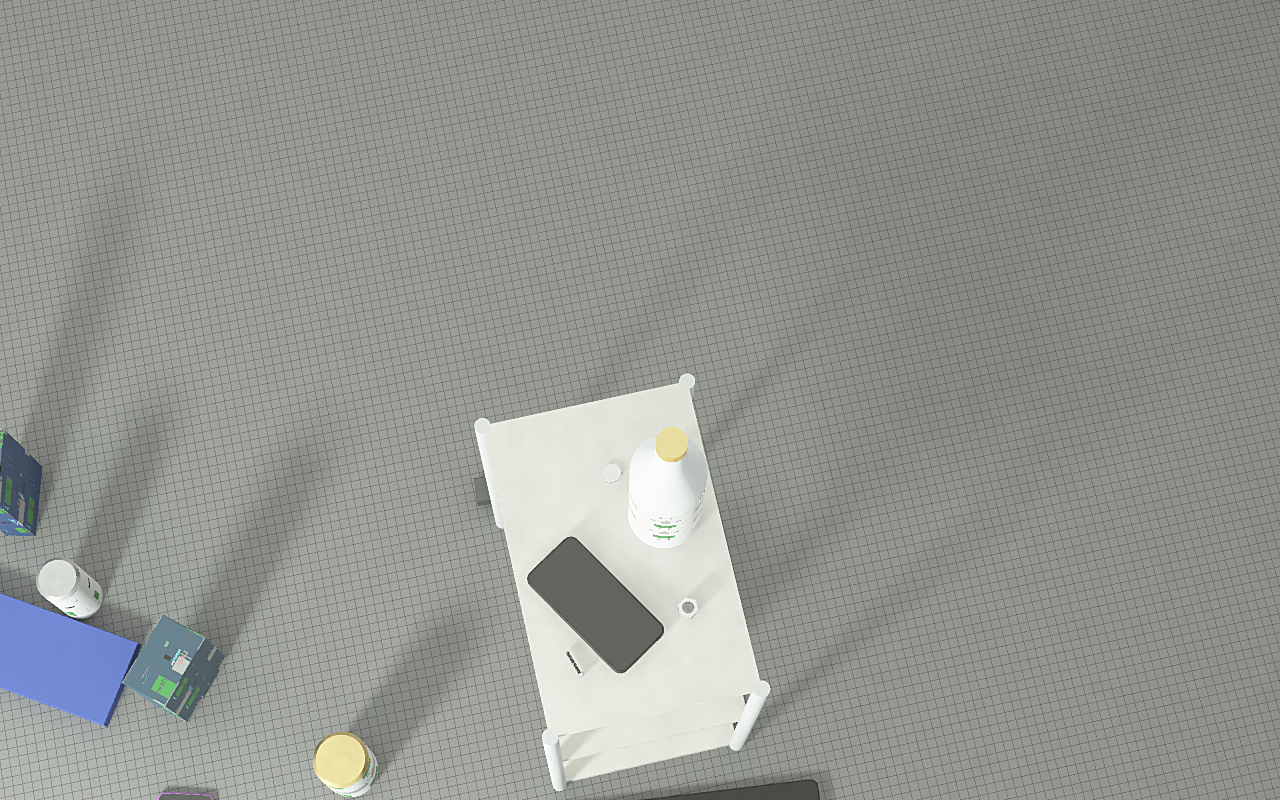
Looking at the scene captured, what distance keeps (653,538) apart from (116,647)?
82.4 cm

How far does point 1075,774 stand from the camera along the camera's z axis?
2.81m

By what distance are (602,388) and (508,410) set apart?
12.4 cm

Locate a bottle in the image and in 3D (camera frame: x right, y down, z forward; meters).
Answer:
(666,488), at (0.025, 0.085, 2.181)

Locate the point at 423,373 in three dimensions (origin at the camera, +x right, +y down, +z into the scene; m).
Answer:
(-0.279, -0.034, 2.936)

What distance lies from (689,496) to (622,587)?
20.5 centimetres

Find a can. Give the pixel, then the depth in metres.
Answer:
[345, 764], 2.682 metres

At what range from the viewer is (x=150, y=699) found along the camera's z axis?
2710 mm

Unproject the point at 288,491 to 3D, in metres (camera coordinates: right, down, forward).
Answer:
(-0.446, 0.116, 2.892)

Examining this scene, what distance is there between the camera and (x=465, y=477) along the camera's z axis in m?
2.90

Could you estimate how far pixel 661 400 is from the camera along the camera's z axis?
2.43m

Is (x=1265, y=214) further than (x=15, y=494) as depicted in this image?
Yes

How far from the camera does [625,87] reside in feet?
9.98

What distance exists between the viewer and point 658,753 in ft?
9.18

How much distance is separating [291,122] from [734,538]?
808 millimetres

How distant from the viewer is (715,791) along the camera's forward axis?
2.79m

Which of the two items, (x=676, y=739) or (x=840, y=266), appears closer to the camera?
(x=676, y=739)

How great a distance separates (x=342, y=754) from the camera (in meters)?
2.69
